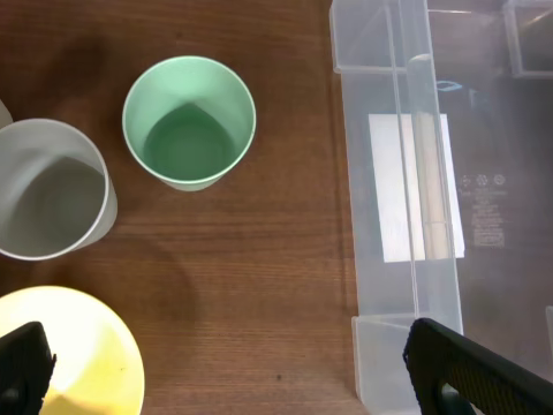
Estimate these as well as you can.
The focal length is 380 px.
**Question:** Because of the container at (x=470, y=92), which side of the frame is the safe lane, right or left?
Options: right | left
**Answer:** left

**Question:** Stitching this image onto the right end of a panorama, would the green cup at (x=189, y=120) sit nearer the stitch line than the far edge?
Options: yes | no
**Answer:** yes

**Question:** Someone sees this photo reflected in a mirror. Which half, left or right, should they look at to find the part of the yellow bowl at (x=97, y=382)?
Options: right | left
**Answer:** right

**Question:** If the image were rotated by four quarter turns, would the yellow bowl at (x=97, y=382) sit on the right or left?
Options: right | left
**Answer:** left

